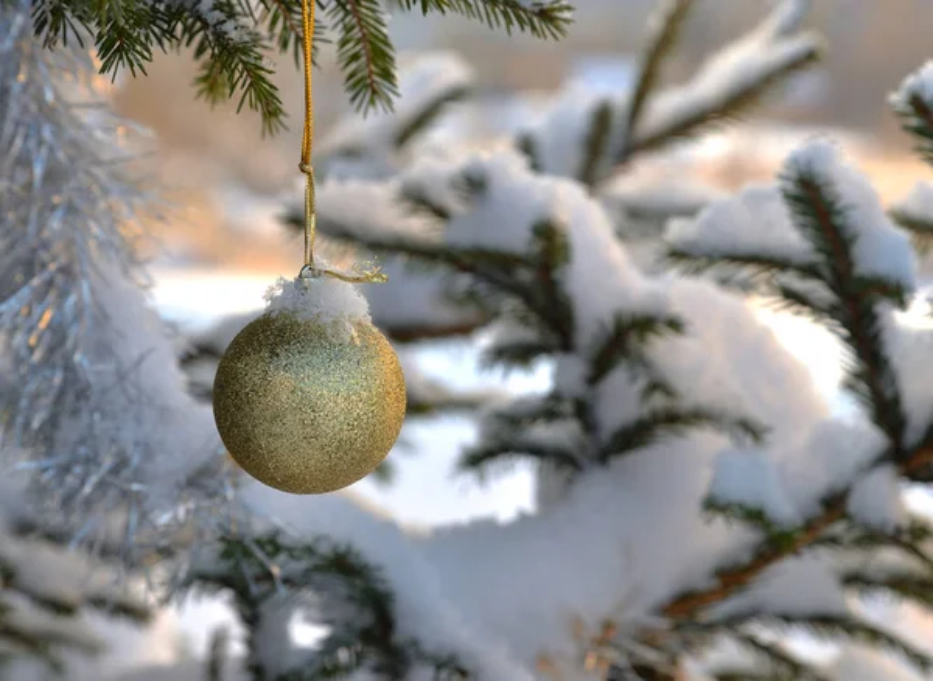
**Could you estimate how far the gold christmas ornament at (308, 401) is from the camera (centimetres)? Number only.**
41.9

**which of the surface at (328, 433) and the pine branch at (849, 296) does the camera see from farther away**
pine branch at (849, 296)

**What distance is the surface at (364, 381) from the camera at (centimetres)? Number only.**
42.3

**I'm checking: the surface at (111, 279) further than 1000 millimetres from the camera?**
nope

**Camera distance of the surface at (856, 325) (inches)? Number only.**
21.3

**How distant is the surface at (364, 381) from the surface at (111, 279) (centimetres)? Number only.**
12.3

